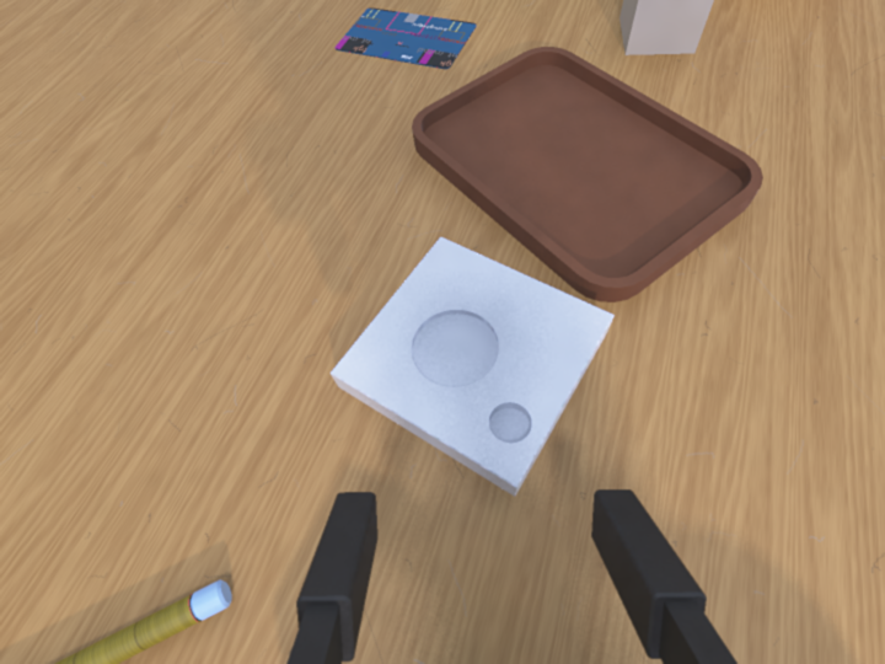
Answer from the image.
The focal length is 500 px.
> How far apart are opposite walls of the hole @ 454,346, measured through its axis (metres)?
0.04
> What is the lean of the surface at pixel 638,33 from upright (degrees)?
0
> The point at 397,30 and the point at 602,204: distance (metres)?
0.21
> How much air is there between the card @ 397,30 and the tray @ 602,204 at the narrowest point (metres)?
0.03
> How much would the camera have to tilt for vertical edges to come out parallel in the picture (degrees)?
60
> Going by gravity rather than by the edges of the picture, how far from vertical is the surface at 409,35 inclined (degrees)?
90
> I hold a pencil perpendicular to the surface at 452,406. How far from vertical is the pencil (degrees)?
0
